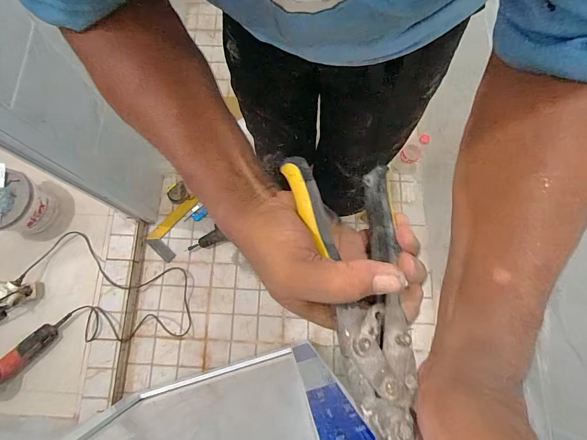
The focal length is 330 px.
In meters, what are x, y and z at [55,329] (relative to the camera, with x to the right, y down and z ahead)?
(-0.798, 0.367, 1.059)

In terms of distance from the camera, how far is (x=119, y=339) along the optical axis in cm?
101.6

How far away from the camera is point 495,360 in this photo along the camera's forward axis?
19.3 centimetres

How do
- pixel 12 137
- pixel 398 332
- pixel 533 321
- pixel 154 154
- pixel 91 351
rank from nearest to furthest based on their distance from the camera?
pixel 533 321, pixel 398 332, pixel 12 137, pixel 91 351, pixel 154 154

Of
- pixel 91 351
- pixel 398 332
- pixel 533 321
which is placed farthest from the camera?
pixel 91 351

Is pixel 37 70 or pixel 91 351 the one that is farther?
pixel 91 351

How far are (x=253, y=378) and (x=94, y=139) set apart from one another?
2.680ft

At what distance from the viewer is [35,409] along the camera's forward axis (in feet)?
3.238

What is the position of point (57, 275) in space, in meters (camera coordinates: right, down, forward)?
(-0.833, 0.195, 1.110)

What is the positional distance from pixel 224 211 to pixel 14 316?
120.0cm

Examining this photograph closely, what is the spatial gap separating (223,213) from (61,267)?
1.183 m

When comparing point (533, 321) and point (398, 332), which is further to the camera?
point (398, 332)

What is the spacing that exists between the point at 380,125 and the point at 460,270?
0.432 metres

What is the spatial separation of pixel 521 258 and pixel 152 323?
3.598ft

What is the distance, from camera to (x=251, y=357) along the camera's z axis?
105.2 cm

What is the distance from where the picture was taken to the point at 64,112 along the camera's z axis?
0.666 metres

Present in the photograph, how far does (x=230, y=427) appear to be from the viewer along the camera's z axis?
0.942 m

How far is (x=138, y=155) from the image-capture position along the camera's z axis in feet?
3.306

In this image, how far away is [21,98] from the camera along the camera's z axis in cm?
52.6

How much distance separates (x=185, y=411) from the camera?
3.070 ft

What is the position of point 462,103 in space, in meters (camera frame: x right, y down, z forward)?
(0.505, -0.353, 1.020)

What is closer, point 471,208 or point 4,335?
point 471,208

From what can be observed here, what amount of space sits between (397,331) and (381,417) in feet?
0.174
